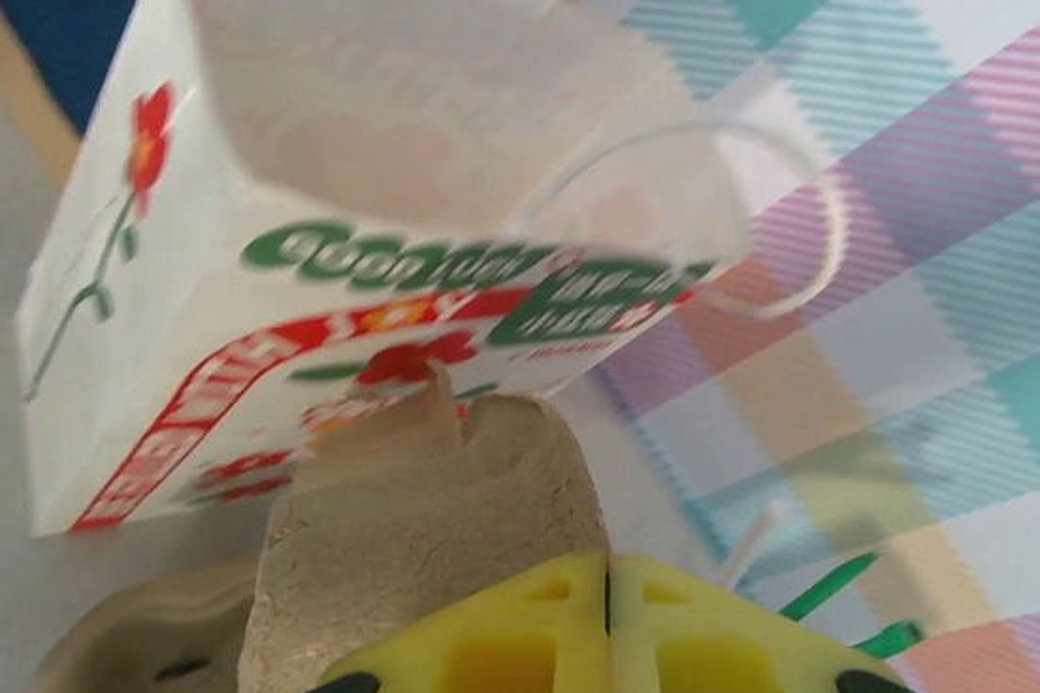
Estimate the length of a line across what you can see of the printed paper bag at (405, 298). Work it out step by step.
Actual span ≈ 22.2 cm
Edges: (76, 169), (584, 369)
Apparent span = √((584 − 76)² + (369 − 169)²) = 546 px
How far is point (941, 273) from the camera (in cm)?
48.7
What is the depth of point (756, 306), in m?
0.56
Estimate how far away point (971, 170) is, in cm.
45.8
